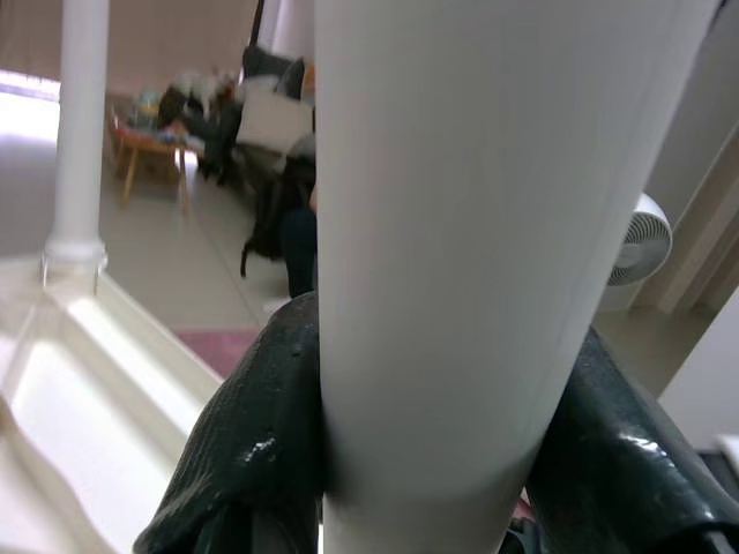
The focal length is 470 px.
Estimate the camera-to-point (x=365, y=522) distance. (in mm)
About 68 millimeters from the camera.

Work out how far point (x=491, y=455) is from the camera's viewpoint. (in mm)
Point (x=491, y=455) sits about 60 millimeters away.

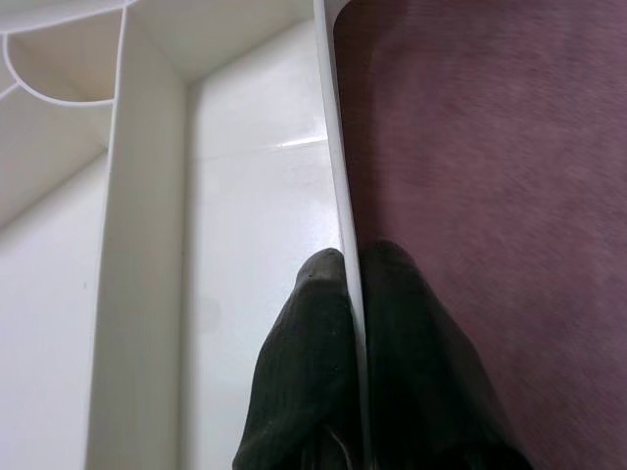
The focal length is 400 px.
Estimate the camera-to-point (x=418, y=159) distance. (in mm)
About 149 millimeters from the camera.

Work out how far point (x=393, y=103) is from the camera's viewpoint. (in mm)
Point (x=393, y=103) sits about 161 millimeters away.

